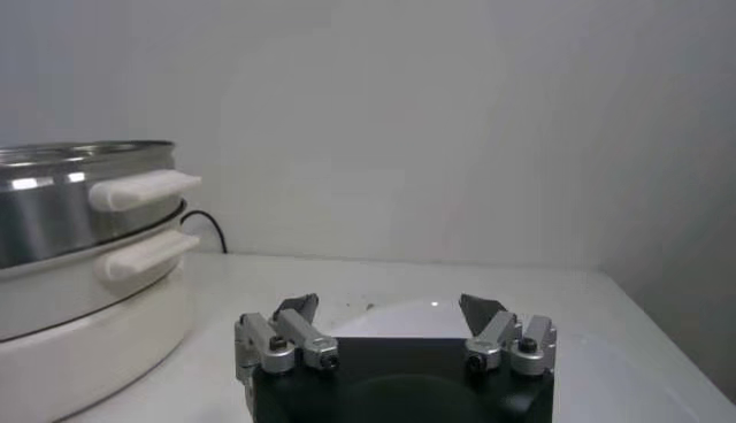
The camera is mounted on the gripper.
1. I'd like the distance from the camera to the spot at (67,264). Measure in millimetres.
295
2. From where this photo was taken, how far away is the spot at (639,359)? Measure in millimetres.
384
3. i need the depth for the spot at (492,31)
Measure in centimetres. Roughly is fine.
52
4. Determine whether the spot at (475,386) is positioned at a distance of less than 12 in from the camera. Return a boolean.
true
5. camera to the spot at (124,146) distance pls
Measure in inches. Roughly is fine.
19
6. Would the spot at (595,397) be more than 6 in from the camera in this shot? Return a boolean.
true
